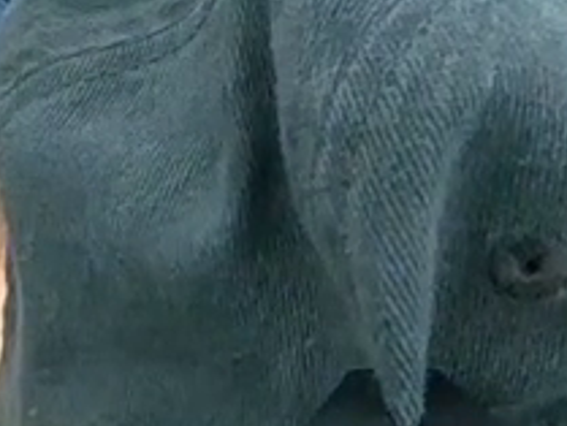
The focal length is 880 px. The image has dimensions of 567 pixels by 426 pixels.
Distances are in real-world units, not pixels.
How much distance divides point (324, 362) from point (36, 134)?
51 mm

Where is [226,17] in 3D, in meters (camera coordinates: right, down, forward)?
(-0.007, -0.025, 0.113)

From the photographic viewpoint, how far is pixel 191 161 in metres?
0.11

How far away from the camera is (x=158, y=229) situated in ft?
0.37

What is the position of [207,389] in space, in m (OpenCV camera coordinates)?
(-0.010, 0.022, 0.111)

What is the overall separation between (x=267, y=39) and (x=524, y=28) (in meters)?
0.03

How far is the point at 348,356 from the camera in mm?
102

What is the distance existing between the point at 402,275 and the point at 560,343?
2.2 centimetres

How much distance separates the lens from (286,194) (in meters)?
0.11

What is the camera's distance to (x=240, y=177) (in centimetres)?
10.9

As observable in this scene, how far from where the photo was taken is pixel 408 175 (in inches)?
3.51

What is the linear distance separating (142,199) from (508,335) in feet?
0.16

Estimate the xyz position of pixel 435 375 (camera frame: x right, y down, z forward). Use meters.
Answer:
(0.017, 0.019, 0.099)

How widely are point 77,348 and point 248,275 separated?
27 mm

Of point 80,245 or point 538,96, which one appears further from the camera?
point 80,245

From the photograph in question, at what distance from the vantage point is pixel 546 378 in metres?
0.10

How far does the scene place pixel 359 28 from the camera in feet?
0.31

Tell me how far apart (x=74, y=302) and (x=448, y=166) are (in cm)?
5.5

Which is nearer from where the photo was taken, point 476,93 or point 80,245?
point 476,93

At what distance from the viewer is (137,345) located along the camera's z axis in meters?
0.12
